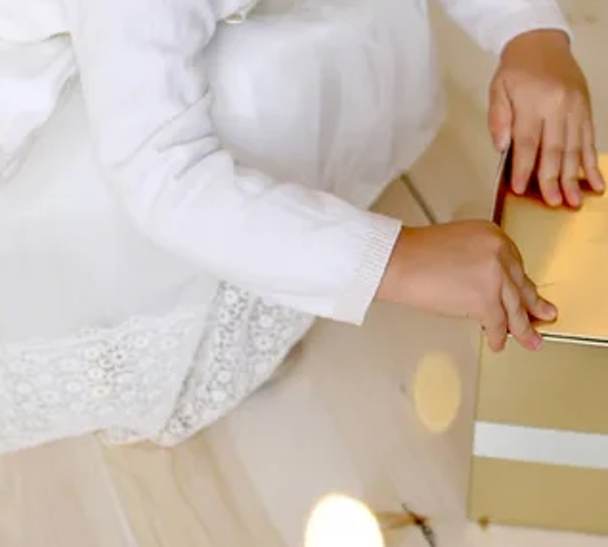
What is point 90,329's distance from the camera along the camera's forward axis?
1008 mm

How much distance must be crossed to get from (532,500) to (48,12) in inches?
18.0

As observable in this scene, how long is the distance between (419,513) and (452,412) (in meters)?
0.10

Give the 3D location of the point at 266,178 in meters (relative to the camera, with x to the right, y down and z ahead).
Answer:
(-0.02, -0.06, 0.86)

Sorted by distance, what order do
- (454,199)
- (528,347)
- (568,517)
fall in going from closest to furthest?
(528,347), (568,517), (454,199)

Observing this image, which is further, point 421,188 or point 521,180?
point 421,188

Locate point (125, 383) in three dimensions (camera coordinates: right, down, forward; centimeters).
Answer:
(-13, 8, 103)

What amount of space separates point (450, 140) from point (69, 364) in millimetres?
448

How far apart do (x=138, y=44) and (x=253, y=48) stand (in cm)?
15

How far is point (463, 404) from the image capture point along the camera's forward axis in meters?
1.11

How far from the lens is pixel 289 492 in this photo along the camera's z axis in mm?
1049

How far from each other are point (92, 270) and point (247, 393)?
0.19 metres

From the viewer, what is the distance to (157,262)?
0.98m

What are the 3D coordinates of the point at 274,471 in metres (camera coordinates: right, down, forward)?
(-0.02, 0.15, 1.06)

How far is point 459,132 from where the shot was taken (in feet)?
4.29

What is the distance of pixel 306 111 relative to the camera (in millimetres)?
1004

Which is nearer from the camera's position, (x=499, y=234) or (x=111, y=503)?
(x=499, y=234)

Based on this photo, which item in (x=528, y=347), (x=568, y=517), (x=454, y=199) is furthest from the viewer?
(x=454, y=199)

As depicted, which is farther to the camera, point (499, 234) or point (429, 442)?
point (429, 442)

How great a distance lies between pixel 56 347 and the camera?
3.33ft

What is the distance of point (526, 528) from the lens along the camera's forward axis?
1021 millimetres

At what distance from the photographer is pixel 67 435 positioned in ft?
3.50

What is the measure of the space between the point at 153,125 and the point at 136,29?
0.18 feet
